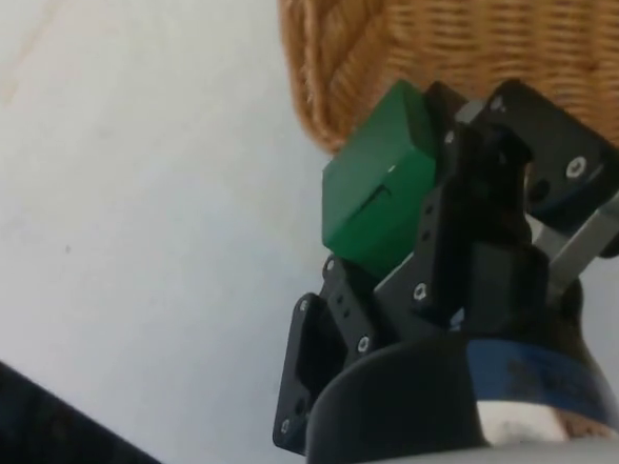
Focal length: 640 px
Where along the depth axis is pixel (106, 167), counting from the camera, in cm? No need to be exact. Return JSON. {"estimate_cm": 40}
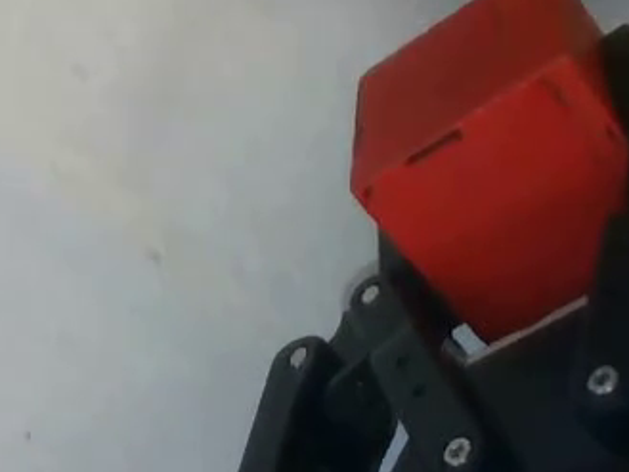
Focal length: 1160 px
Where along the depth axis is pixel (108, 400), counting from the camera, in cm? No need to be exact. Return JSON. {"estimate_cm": 45}
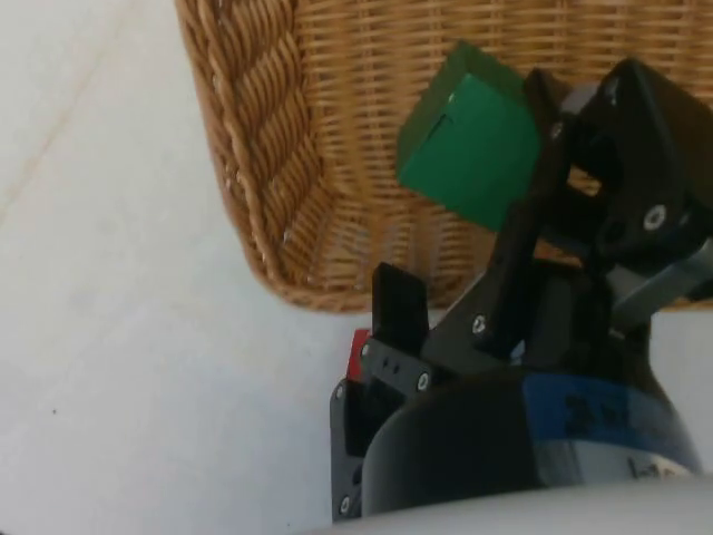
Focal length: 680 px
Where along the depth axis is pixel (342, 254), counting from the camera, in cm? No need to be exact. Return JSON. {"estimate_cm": 33}
